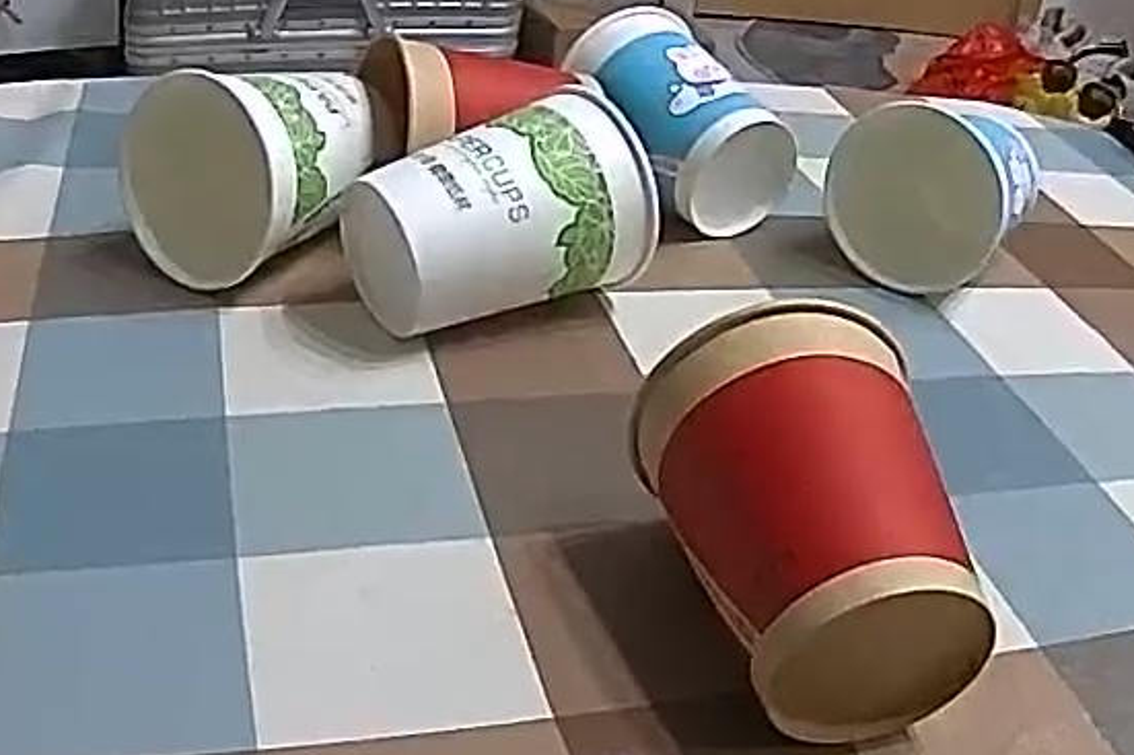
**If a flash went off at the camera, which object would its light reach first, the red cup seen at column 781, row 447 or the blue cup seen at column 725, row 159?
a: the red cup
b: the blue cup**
a

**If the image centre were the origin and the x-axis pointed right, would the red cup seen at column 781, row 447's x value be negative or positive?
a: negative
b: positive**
b

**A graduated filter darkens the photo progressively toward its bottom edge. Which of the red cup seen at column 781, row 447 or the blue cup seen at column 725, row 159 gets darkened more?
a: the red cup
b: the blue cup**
a

